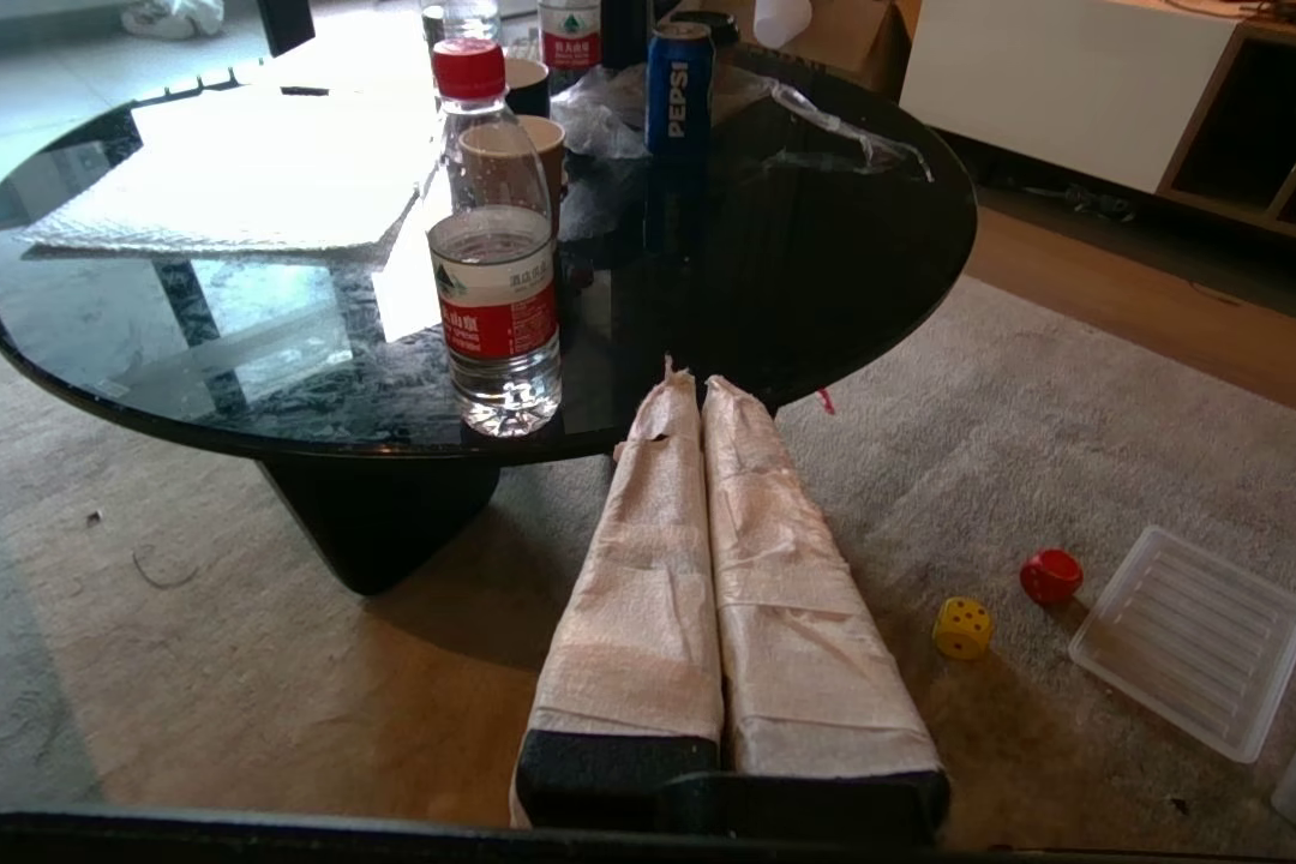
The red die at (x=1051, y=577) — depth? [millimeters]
approx. 908 millimeters

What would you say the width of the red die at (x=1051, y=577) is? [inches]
approx. 2.6 inches

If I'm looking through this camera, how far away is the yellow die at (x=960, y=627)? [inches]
approx. 33.7 inches

